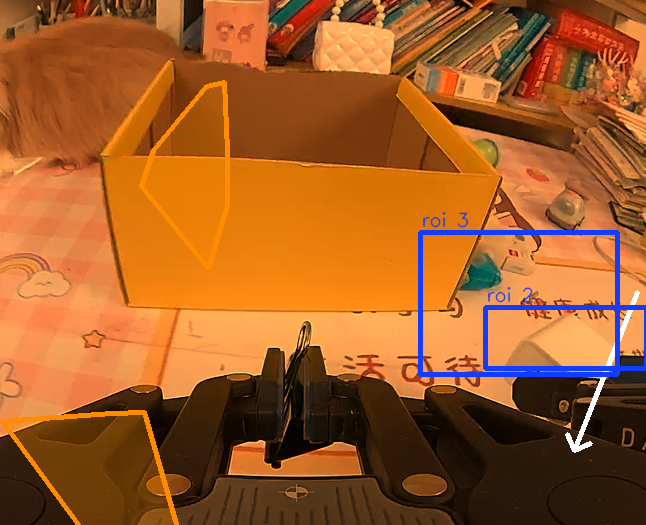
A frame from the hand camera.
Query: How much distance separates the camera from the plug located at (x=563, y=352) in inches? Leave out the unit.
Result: 6.9
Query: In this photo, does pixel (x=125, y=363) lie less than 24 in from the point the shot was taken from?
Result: yes
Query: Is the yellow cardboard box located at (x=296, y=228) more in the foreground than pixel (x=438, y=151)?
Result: yes
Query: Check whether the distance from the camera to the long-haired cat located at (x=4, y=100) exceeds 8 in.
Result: yes
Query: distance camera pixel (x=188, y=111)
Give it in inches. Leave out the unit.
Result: 15.9
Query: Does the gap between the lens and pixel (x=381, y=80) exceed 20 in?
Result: no
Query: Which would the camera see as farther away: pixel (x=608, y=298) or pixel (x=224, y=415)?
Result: pixel (x=608, y=298)
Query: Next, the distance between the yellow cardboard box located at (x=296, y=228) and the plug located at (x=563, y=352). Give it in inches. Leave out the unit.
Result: 6.4
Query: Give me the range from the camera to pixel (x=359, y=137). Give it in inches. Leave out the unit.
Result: 17.5
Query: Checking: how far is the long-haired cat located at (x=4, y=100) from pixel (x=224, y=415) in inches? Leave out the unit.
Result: 18.7
